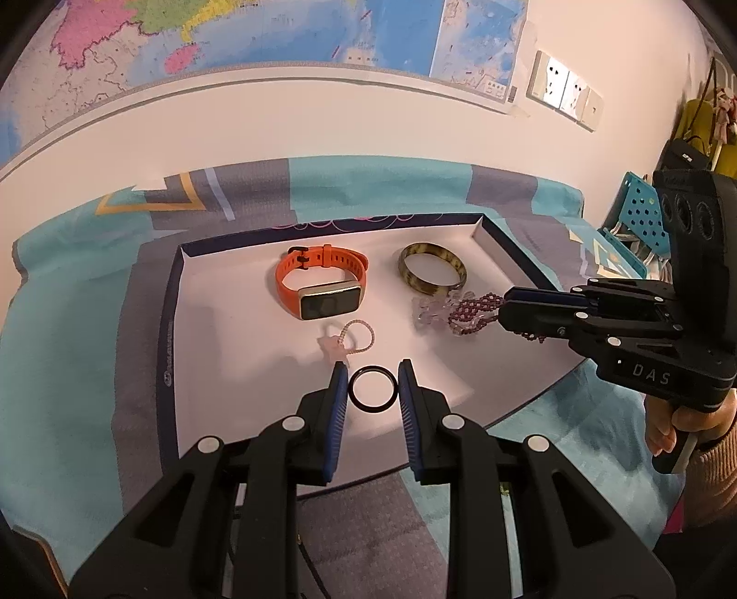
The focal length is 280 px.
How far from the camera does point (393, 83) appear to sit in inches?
10.07

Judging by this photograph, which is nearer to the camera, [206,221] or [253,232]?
[253,232]

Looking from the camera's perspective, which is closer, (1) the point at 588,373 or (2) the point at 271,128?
(1) the point at 588,373

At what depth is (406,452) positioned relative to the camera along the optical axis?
140mm

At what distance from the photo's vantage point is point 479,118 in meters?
0.320

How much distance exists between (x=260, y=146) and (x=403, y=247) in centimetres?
19.2

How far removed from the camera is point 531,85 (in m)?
0.288

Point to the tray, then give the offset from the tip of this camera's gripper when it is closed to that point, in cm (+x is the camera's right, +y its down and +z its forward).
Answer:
[171,332], offset (-12.3, -1.3, 1.2)

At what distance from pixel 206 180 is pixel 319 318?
0.203 m

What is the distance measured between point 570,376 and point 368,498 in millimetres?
186

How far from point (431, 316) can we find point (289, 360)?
0.337 ft

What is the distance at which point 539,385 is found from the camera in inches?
7.08

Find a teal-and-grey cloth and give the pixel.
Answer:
[69,332]

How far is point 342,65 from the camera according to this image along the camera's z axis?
22.3 cm

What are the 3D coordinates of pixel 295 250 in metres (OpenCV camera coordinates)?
(-0.058, -0.036, 0.212)

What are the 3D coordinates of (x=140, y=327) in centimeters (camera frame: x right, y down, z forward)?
(-17.0, 2.2, 15.7)

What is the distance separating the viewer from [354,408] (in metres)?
0.155

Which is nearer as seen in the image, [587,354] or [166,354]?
[587,354]

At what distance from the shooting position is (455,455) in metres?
0.068
